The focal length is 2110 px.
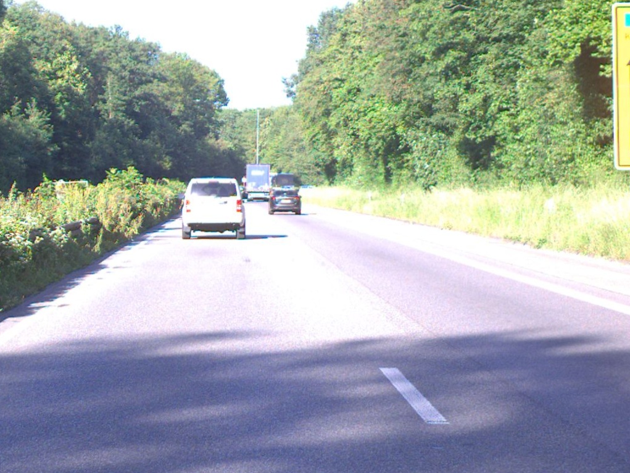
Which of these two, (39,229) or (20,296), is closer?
(20,296)

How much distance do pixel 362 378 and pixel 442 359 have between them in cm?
205

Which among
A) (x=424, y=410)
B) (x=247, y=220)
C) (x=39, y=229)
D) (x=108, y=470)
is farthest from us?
(x=247, y=220)

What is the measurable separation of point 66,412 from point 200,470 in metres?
3.02

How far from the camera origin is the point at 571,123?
7366 cm

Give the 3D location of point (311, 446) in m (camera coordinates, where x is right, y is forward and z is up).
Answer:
(-0.02, 12.50, -1.23)

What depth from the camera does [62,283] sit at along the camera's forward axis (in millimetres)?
31216

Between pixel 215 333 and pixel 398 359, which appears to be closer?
pixel 398 359

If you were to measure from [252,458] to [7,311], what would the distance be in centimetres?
1192

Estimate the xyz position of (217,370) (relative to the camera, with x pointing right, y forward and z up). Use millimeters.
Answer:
(-816, 17728, -1111)

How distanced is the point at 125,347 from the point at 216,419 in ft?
20.0

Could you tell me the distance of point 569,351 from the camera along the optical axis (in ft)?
65.0

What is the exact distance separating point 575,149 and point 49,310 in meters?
44.3

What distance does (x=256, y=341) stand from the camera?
21032 mm

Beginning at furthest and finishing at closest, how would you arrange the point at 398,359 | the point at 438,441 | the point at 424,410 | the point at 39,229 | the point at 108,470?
the point at 39,229 > the point at 398,359 > the point at 424,410 > the point at 438,441 > the point at 108,470

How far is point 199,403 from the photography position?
49.2 feet

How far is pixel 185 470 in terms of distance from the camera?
11.5m

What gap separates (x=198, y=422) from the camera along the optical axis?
1385 cm

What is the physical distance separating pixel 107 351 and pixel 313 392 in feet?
12.9

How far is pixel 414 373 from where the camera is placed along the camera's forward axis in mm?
17484

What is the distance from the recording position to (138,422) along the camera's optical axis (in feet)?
45.2

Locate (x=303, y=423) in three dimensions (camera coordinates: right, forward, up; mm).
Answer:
(-73, 13811, -1214)
